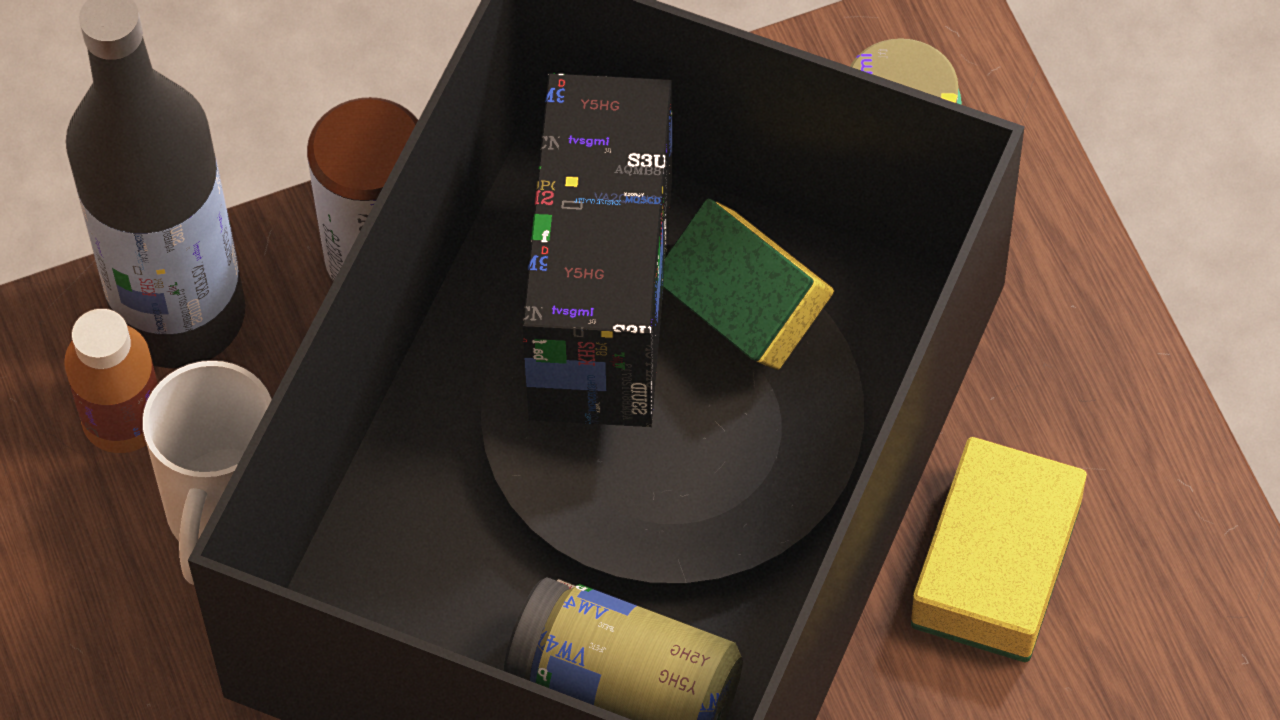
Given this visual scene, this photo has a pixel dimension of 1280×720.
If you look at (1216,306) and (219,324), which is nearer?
(219,324)

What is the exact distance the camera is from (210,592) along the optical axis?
205.2 centimetres

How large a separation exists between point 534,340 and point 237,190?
1329 millimetres

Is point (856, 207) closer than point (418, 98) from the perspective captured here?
Yes

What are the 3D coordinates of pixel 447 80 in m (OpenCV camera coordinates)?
(-0.103, -0.150, 2.161)

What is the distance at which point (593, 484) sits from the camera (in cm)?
222.6

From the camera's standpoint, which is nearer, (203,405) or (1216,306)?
(203,405)

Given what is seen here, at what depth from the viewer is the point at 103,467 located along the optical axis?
224.4 cm

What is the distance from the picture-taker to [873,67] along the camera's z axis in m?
2.25

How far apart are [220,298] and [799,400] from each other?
1.071 feet

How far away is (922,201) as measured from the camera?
2.24 metres

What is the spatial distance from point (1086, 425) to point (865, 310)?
0.464 ft

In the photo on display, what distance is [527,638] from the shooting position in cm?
212.3

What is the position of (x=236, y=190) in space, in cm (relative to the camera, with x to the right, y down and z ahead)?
(-34.2, -14.4, 341.9)

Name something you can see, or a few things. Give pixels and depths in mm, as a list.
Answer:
- plate (698, 460): 2232 mm
- bottle (152, 196): 2111 mm

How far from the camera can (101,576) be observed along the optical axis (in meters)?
2.21

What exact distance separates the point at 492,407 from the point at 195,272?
0.591 ft

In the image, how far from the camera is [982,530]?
2173mm
